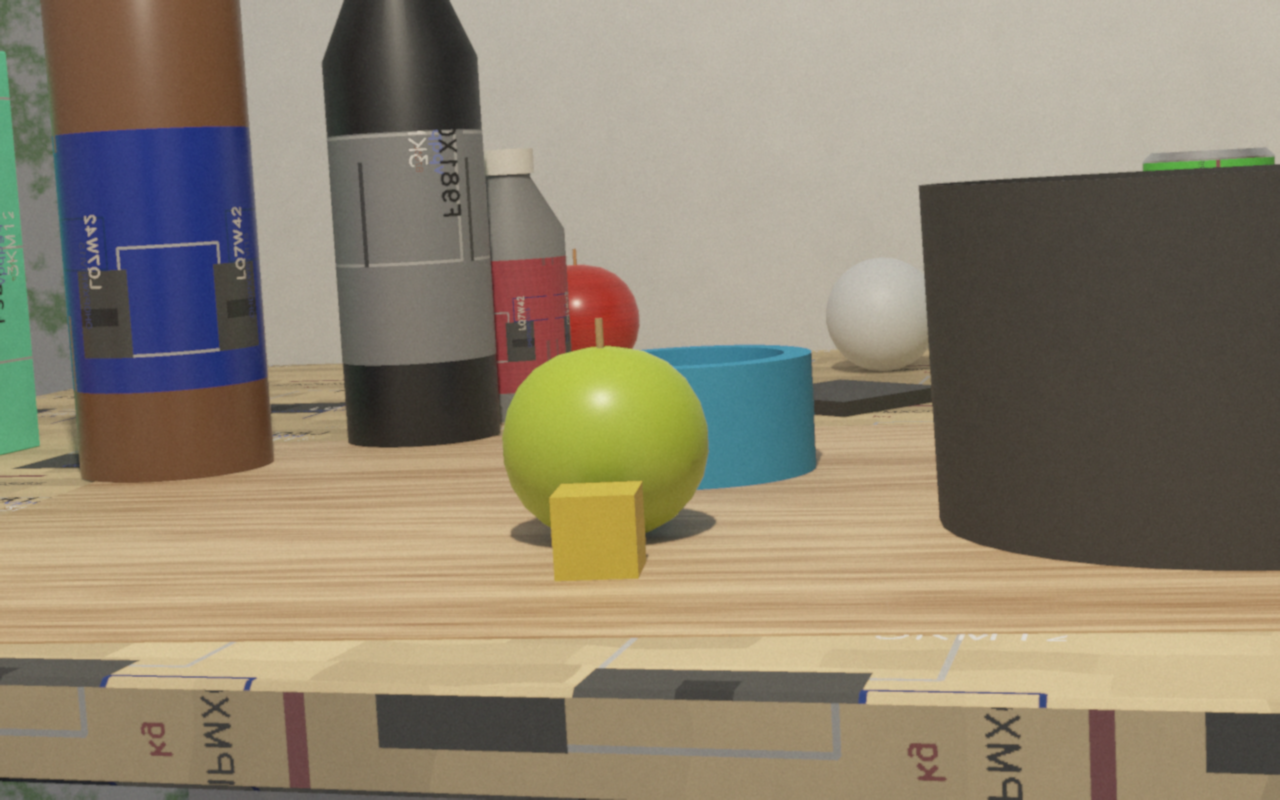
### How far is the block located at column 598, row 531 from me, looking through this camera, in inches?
Maybe 23.6 inches.

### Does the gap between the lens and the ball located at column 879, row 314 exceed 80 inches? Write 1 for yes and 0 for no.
0

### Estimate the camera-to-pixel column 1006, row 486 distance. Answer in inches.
23.9 inches, roughly.

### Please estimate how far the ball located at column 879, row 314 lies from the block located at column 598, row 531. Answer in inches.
About 22.4 inches, straight-line.

